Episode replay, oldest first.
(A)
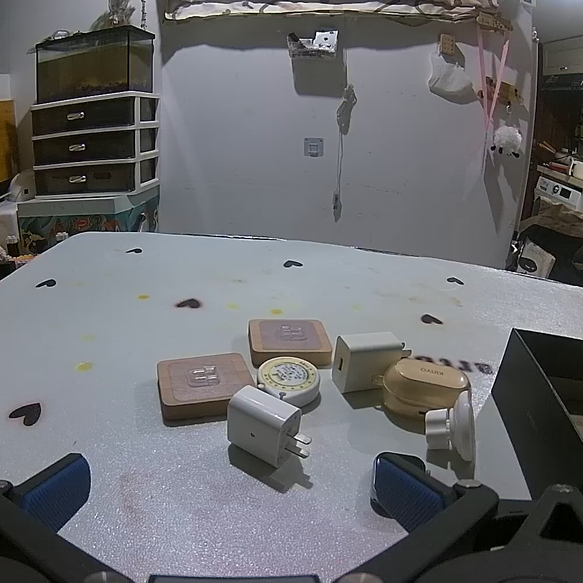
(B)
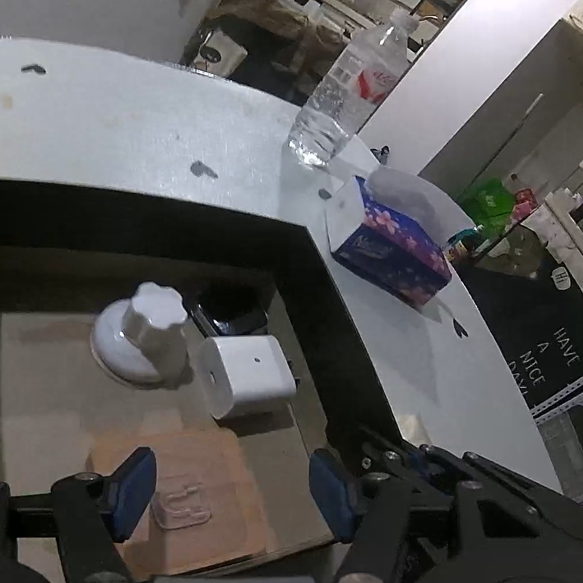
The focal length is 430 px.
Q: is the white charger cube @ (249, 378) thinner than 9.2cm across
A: Yes.
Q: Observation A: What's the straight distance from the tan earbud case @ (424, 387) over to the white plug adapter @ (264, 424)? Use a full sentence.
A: The actual distance between the tan earbud case @ (424, 387) and the white plug adapter @ (264, 424) is close to 13.4cm.
